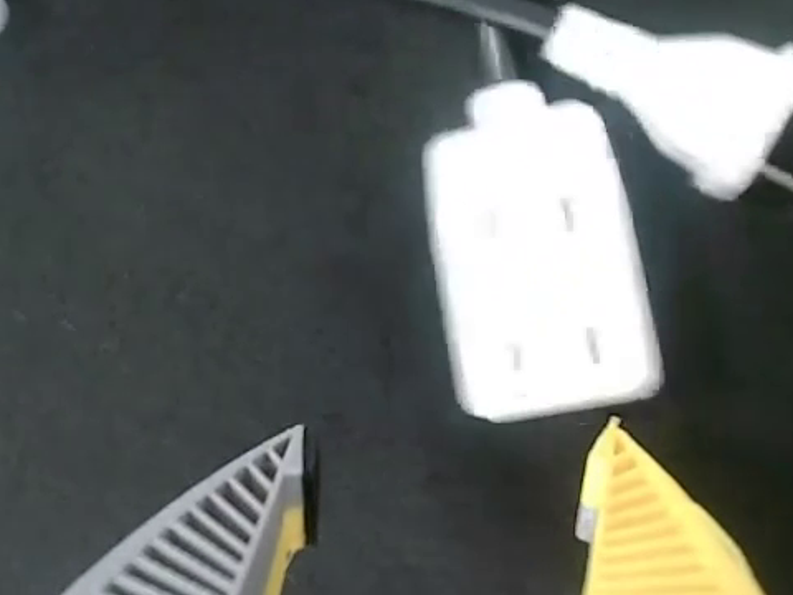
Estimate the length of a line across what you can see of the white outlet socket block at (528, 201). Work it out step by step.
Actual size ~ 5.6 cm
Edges: (508, 83), (564, 411)
Size in pixels = sqrt((564 - 508)**2 + (411 - 83)**2) = 333 px
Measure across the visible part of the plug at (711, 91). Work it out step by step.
Actual size ~ 2.4 cm
Edges: (695, 184), (721, 34)
Size in pixels = sqrt((721 - 695)**2 + (184 - 34)**2) = 152 px
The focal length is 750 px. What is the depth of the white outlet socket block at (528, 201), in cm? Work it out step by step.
Depth = focal length * actual size / size in pixels = 750 * 5.6 / 333 = 12.6 cm
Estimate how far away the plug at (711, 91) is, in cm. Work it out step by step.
Depth = focal length * actual size / size in pixels = 750 * 2.4 / 152 = 11.8 cm
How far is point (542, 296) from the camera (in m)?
0.122
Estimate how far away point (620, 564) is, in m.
0.092
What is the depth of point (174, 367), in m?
0.160
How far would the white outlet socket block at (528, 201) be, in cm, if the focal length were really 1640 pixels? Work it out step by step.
Depth = focal length * actual size / size in pixels = 1640 * 5.6 / 333 = 27.6 cm
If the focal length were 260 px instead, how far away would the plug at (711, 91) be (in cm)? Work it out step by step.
Depth = focal length * actual size / size in pixels = 260 * 2.4 / 152 = 4.1 cm
